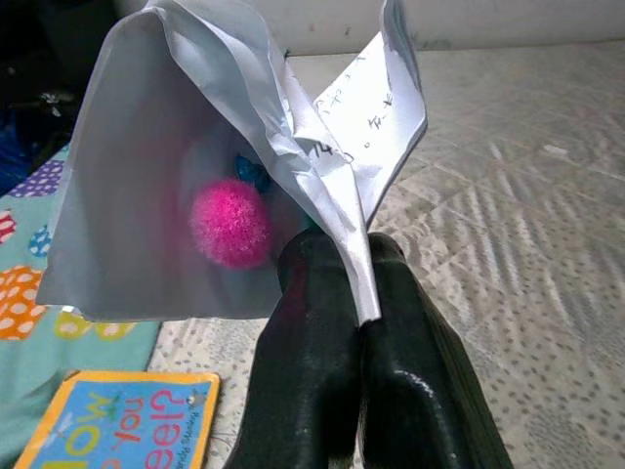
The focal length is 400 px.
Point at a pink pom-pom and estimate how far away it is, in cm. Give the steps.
Location: (230, 222)
Edge pixels: (227, 180), (233, 267)
Span in the image = sqrt((233 - 227)^2 + (267 - 180)^2) = 87 px
Physical span ≈ 2.4 cm
Depth = focal length * physical span / span in the image = 400 * 2.4 / 87 = 11.0 cm
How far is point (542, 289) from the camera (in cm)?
51.2
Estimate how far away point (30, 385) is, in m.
0.470
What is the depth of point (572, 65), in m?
1.071
